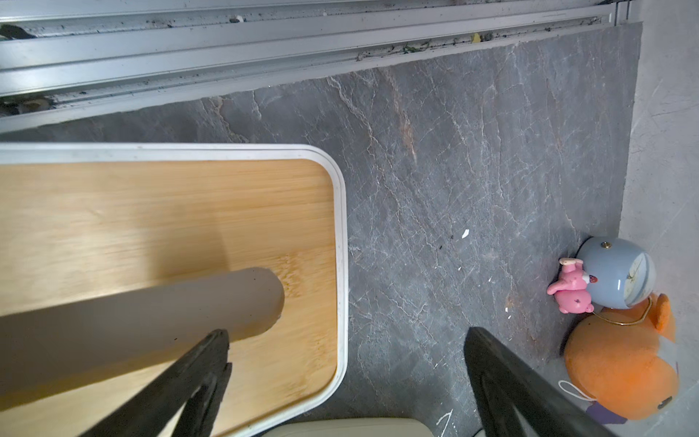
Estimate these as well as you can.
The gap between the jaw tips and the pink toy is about 14.2 inches.
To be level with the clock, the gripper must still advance 7.3 inches.
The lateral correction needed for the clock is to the right.
